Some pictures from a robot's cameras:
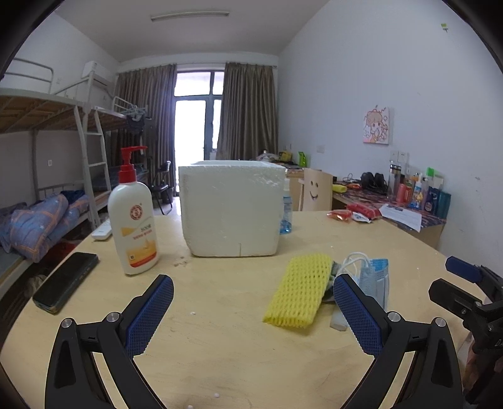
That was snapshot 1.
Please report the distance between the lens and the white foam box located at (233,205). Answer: The white foam box located at (233,205) has a depth from the camera of 31.0 cm.
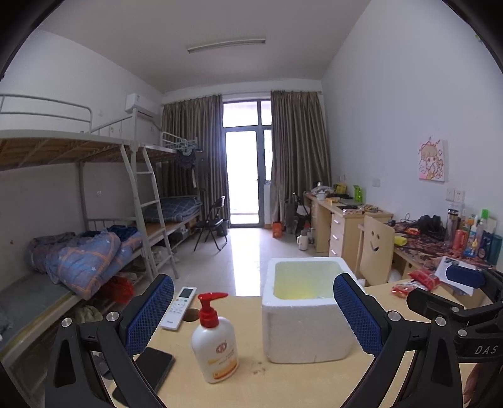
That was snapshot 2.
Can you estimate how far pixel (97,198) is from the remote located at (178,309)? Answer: The segment joining the remote located at (178,309) and pixel (97,198) has a length of 250.7 cm.
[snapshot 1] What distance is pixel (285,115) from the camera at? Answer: The image puts pixel (285,115) at a depth of 304.0 cm.
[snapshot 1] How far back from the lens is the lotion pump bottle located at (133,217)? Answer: Measured from the camera, the lotion pump bottle located at (133,217) is 24.5 cm away.
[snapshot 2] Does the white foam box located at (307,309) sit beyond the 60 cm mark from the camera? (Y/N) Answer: N.
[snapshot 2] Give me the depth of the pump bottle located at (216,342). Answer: The camera's distance to the pump bottle located at (216,342) comes out to 23.7 cm.
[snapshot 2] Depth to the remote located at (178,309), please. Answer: The depth of the remote located at (178,309) is 44.5 cm.
